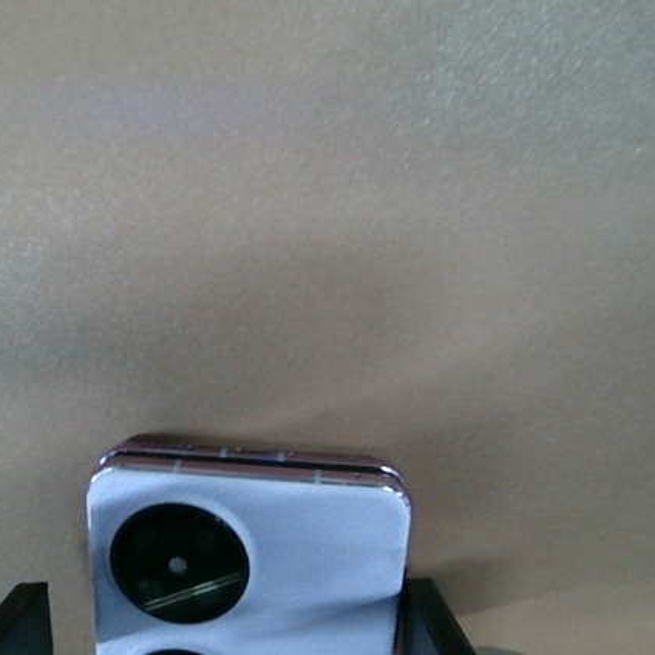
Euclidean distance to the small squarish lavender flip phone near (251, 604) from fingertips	1.0 in
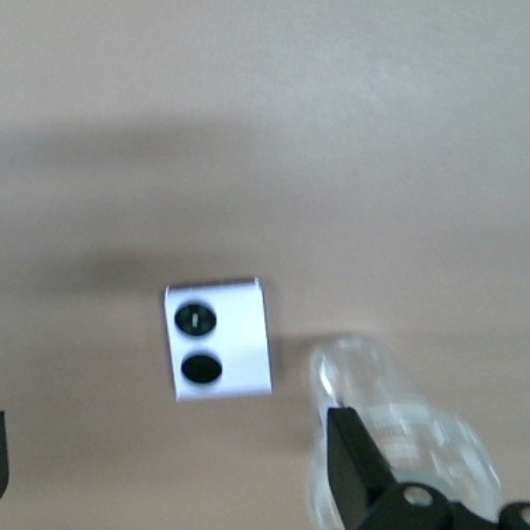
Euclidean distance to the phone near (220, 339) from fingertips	9.6 in
